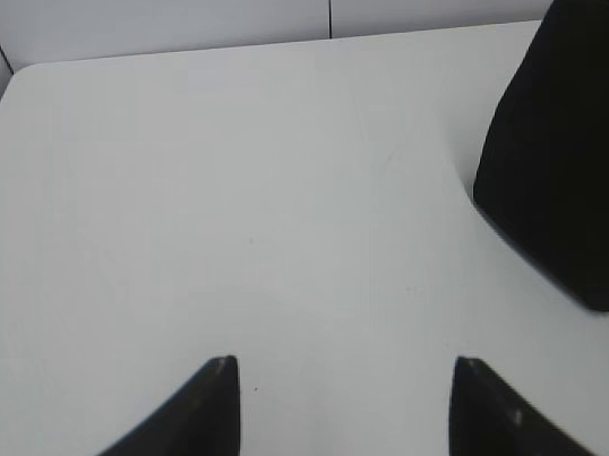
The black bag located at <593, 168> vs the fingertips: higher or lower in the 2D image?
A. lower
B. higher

B.

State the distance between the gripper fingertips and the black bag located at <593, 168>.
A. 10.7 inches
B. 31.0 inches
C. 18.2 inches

A.

